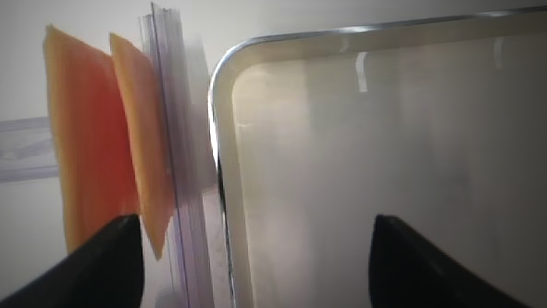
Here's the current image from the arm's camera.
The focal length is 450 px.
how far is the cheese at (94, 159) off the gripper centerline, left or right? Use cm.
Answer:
Estimate: 6.2 cm to the left.
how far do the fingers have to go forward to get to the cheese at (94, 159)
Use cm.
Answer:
6.1 cm in the pointing direction.
